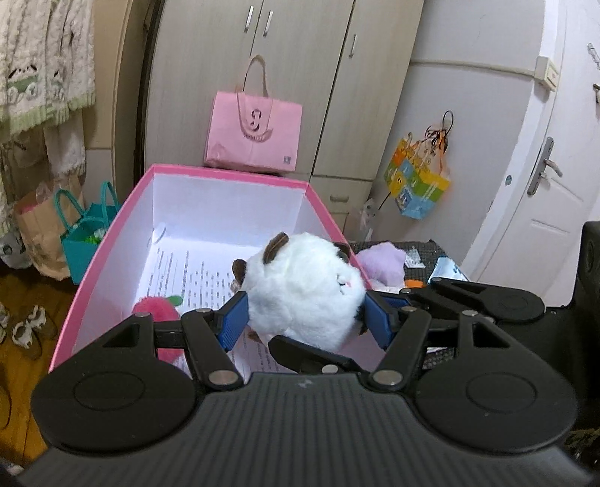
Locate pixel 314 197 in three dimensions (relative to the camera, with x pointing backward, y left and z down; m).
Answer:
(-0.338, -0.014, -0.041)

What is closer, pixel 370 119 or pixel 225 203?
pixel 225 203

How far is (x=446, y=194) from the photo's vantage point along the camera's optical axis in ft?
3.014

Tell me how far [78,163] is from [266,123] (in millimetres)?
802

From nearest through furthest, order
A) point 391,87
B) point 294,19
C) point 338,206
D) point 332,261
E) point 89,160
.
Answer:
point 332,261, point 294,19, point 89,160, point 391,87, point 338,206

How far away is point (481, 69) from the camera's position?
71.6 centimetres

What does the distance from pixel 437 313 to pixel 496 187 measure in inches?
31.03

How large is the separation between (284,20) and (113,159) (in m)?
0.881

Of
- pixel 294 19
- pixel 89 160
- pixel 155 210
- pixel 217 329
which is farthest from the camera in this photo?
pixel 89 160

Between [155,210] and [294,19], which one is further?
[294,19]

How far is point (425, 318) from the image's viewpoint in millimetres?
95

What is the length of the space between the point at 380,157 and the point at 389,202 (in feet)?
0.745

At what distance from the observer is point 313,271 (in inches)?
5.53

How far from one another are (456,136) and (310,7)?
730 millimetres

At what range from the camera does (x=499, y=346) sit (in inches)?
2.67

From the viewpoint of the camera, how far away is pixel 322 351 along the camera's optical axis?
0.393 ft

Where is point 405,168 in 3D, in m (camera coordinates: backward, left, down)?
(-0.991, -0.384, -0.237)

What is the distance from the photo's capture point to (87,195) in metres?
0.982

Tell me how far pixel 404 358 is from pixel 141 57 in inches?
55.64

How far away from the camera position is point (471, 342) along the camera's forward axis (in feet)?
0.227

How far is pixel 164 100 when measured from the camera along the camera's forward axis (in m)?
0.833

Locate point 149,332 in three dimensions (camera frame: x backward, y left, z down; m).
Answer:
(-0.080, 0.052, 0.034)

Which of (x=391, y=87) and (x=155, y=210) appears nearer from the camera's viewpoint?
(x=155, y=210)
